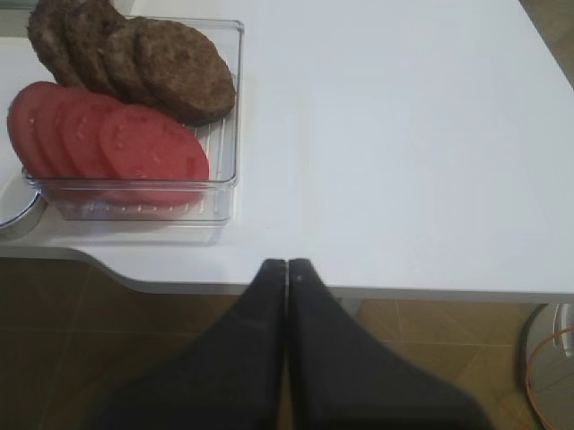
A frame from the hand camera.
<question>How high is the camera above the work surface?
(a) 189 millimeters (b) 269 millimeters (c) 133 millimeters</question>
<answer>b</answer>
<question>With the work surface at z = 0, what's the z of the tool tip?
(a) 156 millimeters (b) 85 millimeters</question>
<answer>a</answer>
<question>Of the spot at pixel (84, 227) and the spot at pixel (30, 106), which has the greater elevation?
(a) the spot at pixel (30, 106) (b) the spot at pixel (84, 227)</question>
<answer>a</answer>
